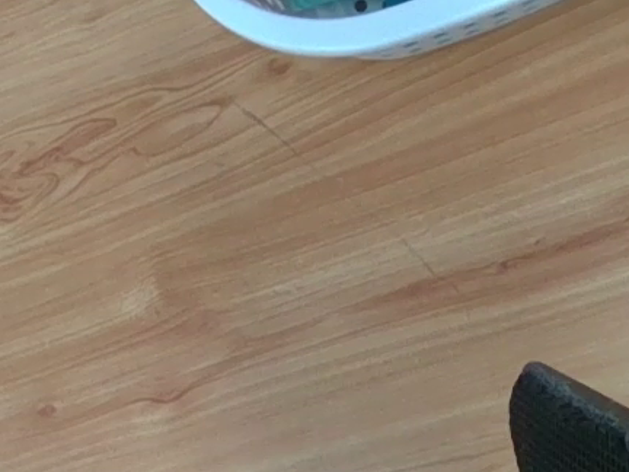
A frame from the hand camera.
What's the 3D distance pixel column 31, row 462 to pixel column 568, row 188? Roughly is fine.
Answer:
0.26 metres
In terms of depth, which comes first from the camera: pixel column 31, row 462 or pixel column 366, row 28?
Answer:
pixel column 366, row 28
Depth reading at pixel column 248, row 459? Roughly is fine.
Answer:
0.38 metres
